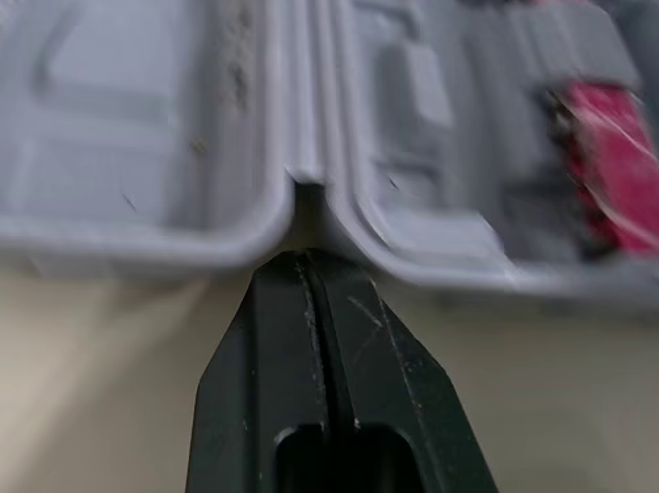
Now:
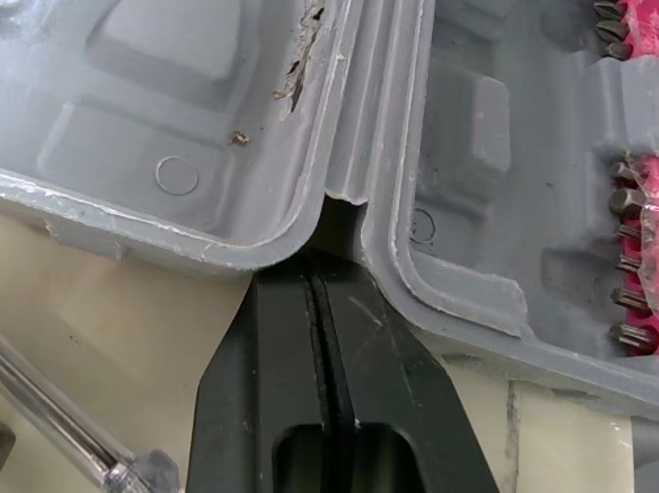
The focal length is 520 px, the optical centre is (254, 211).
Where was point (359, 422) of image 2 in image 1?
on the gripper
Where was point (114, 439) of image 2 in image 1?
out of view
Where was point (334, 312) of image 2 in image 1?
on the gripper
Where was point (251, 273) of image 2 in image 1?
on the gripper
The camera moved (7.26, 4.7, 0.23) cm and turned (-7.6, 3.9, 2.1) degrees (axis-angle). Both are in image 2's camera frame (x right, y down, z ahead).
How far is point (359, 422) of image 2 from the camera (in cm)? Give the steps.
In image 1: it moves with the camera, so can't triangulate
Depth by eye ≈ 5.7 cm
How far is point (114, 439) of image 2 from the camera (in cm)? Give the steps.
In image 1: out of view, so can't triangulate
Depth by eye ≈ 9.0 cm
